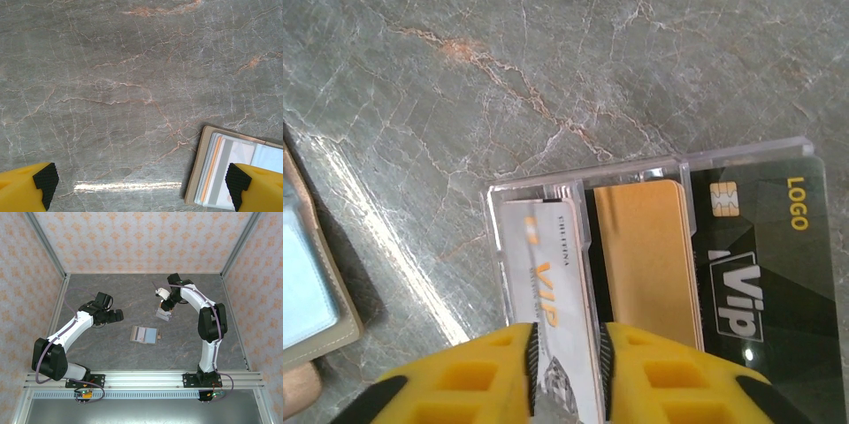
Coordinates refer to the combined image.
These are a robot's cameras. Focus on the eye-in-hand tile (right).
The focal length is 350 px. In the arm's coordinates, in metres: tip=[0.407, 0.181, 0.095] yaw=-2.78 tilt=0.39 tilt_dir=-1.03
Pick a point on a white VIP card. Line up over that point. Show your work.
White VIP card: pixel (549, 282)
Going straight down, the gripper lands at: (577, 302)
Offset right in the picture ≈ -0.012 m
Offset up in the picture ≈ 0.003 m
Picture right, in the arm's axes = (cos(yaw), sin(yaw)) = (cos(-2.78), sin(-2.78)) = (-0.935, -0.354)
Picture up, in the arm's axes = (-sin(yaw), cos(yaw)) = (0.354, -0.935)
Move = offset right × picture right + offset up × picture up = -0.012 × (-0.935, -0.354) + 0.003 × (0.354, -0.935) = (0.012, 0.001) m
Target = tip + move = (0.407, 0.181) + (0.012, 0.001) = (0.419, 0.182) m
Length of the move = √(0.012² + 0.001²) = 0.012 m
Lined up before moving (within 0.02 m)? 0.012 < 0.02, so yes
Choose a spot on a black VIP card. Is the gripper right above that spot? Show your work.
Black VIP card: pixel (761, 265)
Going straight down, the gripper lands at: (577, 302)
Offset right in the picture ≈ 0.059 m
Offset up in the picture ≈ 0.016 m
Picture right, in the arm's axes = (cos(yaw), sin(yaw)) = (cos(-2.78), sin(-2.78)) = (-0.935, -0.354)
Picture up, in the arm's axes = (-sin(yaw), cos(yaw)) = (0.354, -0.935)
Move = offset right × picture right + offset up × picture up = 0.059 × (-0.935, -0.354) + 0.016 × (0.354, -0.935) = (-0.050, -0.036) m
Target = tip + move = (0.407, 0.181) + (-0.050, -0.036) = (0.357, 0.145) m
Length of the move = √((-0.050)² + (-0.036)²) = 0.062 m
Lined up (within 0.02 m)? 0.062 ≥ 0.02, so no
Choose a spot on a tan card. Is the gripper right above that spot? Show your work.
Tan card: pixel (645, 256)
Going straight down, the gripper lands at: (577, 302)
Offset right in the picture ≈ 0.023 m
Offset up in the picture ≈ 0.018 m
Picture right, in the arm's axes = (cos(yaw), sin(yaw)) = (cos(-2.78), sin(-2.78)) = (-0.935, -0.354)
Picture up, in the arm's axes = (-sin(yaw), cos(yaw)) = (0.354, -0.935)
Move = offset right × picture right + offset up × picture up = 0.023 × (-0.935, -0.354) + 0.018 × (0.354, -0.935) = (-0.015, -0.025) m
Target = tip + move = (0.407, 0.181) + (-0.015, -0.025) = (0.392, 0.156) m
Length of the move = √((-0.015)² + (-0.025)²) = 0.029 m
Lined up (within 0.02 m)? 0.029 ≥ 0.02, so no
